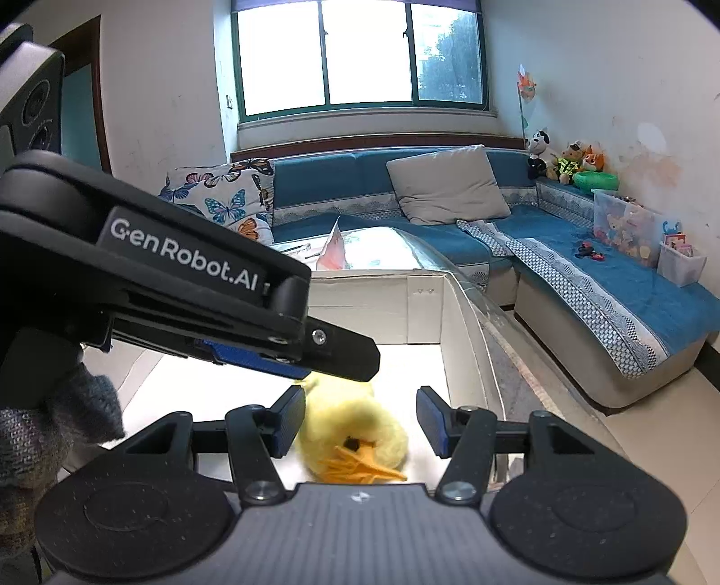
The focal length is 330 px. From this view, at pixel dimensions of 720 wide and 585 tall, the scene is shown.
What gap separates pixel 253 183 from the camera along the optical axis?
4.889 ft

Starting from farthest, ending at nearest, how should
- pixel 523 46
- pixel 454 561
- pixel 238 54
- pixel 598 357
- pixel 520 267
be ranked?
1. pixel 238 54
2. pixel 523 46
3. pixel 520 267
4. pixel 598 357
5. pixel 454 561

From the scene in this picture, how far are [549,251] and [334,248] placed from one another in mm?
1232

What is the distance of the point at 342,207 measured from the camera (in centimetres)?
179.7

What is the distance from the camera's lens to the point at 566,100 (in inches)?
58.58

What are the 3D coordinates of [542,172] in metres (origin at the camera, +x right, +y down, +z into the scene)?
(1.166, -0.888, 1.765)

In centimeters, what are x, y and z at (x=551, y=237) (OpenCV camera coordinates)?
(90.8, -35.0, 136.8)

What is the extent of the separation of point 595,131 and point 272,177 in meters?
1.860

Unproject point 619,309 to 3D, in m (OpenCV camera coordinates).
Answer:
(0.851, -0.009, 0.855)

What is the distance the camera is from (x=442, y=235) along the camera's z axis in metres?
1.474

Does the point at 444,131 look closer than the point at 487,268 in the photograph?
No

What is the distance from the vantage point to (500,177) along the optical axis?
1.821 m

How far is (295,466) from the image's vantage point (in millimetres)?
193

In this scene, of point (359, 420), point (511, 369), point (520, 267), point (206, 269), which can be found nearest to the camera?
point (206, 269)

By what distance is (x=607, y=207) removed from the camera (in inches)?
47.03

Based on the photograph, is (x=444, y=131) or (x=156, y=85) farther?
(x=444, y=131)

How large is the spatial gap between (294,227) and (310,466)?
5.392ft

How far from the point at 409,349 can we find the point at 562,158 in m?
2.071

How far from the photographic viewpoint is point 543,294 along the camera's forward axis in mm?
1216

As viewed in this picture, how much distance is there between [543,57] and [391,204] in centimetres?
154.5

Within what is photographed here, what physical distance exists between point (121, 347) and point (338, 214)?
1633 millimetres

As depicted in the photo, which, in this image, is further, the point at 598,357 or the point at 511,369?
the point at 598,357

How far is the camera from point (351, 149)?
194.6cm
